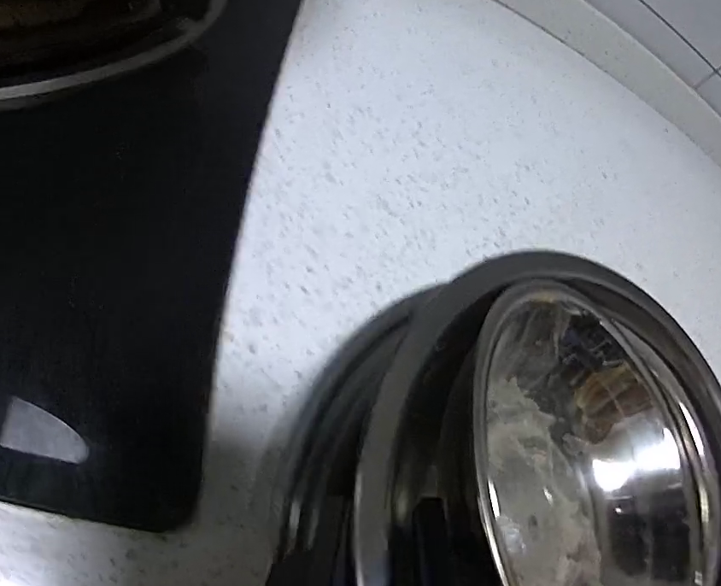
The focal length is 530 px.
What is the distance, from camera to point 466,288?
0.488ft

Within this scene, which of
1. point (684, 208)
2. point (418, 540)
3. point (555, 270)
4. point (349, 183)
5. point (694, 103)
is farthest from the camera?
point (694, 103)

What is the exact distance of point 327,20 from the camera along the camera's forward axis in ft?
0.943

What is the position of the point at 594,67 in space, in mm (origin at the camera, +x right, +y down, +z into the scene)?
(227, -233, 453)

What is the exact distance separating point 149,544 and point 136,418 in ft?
0.120

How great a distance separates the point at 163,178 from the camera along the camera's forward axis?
0.597 feet

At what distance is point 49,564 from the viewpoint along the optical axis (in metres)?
0.111

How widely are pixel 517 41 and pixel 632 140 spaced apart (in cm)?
13.3

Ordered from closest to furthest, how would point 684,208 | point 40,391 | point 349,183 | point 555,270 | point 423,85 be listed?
point 40,391, point 555,270, point 349,183, point 423,85, point 684,208

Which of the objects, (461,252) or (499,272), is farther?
(461,252)

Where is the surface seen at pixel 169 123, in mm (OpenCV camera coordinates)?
(-77, -71, 195)

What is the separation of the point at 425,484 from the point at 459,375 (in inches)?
1.28

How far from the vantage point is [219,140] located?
0.662 feet

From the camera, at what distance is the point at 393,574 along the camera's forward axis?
94 mm

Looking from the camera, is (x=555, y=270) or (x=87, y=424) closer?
(x=87, y=424)

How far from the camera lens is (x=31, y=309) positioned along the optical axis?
0.140 metres

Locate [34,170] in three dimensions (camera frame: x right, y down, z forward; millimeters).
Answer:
(-118, -49, 161)

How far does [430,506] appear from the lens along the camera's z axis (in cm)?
10.4

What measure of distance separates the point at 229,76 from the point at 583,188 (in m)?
0.228

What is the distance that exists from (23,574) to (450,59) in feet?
1.149

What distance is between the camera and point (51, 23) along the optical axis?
17.2 centimetres

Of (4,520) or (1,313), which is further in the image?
(1,313)

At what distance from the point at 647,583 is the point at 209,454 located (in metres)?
0.165
